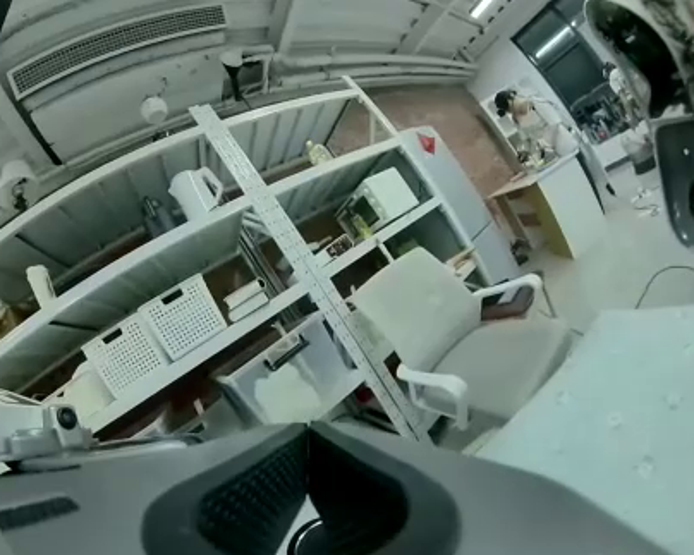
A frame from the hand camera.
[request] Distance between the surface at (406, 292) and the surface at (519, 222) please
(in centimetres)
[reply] 242.1 cm
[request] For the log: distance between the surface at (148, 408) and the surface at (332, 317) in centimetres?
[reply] 106.1 cm
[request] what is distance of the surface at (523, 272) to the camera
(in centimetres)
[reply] 234.4 cm
